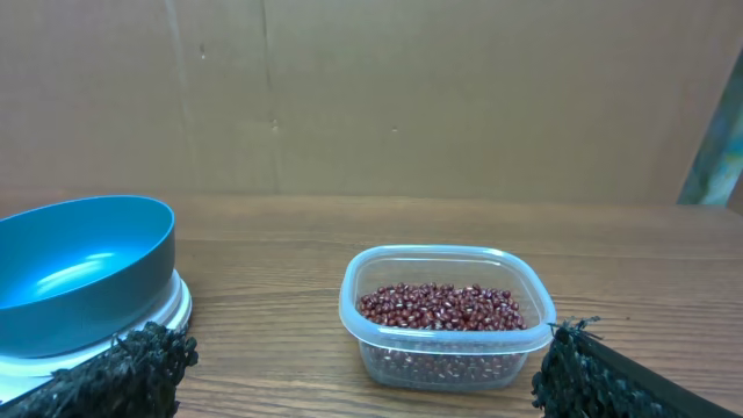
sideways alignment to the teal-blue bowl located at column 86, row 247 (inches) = 11.1 to the left
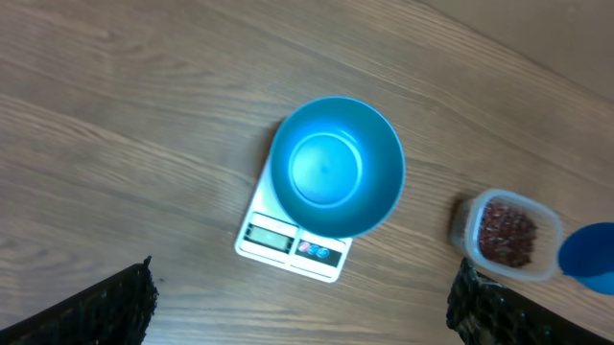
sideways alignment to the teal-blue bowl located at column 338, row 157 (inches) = 1.6 to the right
